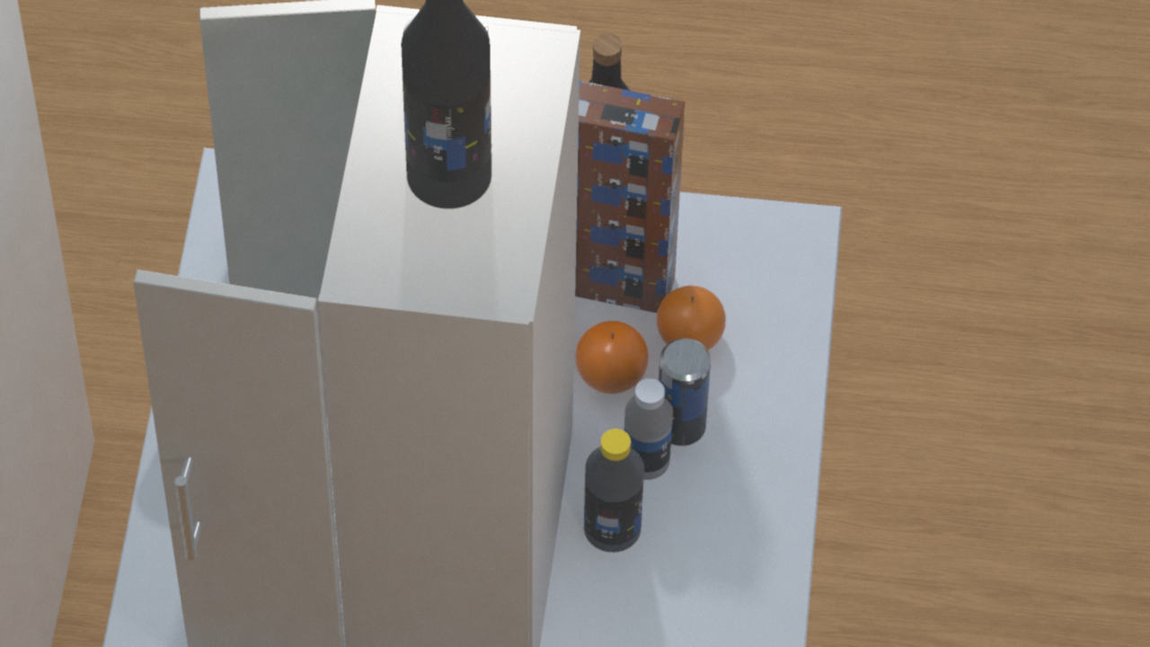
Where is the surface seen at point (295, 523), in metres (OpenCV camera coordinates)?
(-0.265, 0.189, 3.587)

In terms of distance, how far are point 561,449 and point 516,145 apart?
0.572 m

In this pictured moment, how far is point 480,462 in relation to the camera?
11.388 ft

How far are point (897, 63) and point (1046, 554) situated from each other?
78.9 cm

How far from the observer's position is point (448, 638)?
12.304 ft

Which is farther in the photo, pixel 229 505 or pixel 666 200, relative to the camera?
pixel 666 200

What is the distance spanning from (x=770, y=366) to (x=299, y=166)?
25.93 inches

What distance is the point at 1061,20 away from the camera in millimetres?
5190

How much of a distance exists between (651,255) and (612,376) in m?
0.136

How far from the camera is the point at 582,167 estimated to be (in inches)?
154.35

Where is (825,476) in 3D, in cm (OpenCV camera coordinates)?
(31.5, 19.3, 477.1)

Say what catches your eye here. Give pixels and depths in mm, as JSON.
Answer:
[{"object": "can", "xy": [685, 387], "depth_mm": 3913}]

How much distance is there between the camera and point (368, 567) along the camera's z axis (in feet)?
11.992

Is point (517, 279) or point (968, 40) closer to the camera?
point (517, 279)

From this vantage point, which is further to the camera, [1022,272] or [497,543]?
[1022,272]

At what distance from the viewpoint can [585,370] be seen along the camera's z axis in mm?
4008

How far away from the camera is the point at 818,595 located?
467.4cm

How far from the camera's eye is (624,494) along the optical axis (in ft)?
12.617
